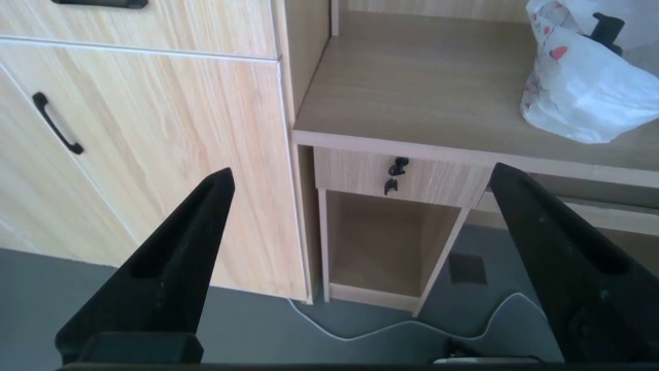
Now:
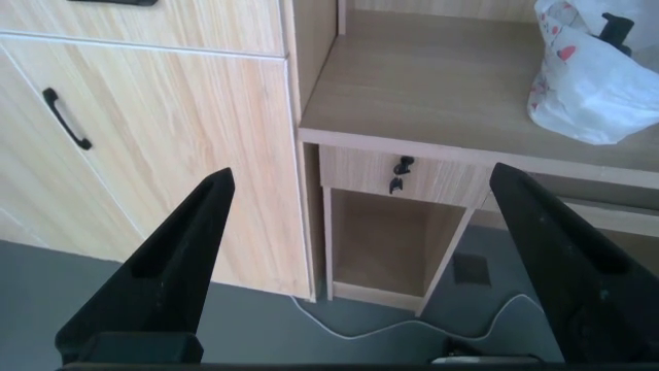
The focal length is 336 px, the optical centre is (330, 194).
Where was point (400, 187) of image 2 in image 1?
[394, 188]
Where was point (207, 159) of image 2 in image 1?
[200, 162]
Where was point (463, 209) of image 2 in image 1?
[458, 209]
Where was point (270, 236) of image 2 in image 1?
[265, 239]
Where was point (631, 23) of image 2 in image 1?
[622, 22]
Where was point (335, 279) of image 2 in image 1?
[331, 281]
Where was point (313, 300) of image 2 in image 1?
[310, 302]
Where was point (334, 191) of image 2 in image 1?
[329, 193]
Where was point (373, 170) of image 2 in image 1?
[368, 171]
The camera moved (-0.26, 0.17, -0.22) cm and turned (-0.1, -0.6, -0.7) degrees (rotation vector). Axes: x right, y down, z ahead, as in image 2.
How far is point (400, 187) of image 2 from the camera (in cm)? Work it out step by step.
Same point in image 1: (394, 188)
Lens distortion: small
With the camera's turn undone = (394, 188) rotated by (0.1, 0.6, 0.7) degrees = (398, 188)
Parallax in x = 398 - 400 = -2 px, too small to triangulate
Depth ≈ 55.4 cm
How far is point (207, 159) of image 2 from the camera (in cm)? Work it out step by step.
Same point in image 1: (200, 162)
Lens distortion: small
With the camera's turn undone = (200, 162) rotated by (0.1, 0.6, 0.7) degrees = (204, 160)
Parallax in x = 204 - 207 = -3 px, too small to triangulate
Depth ≈ 59.6 cm
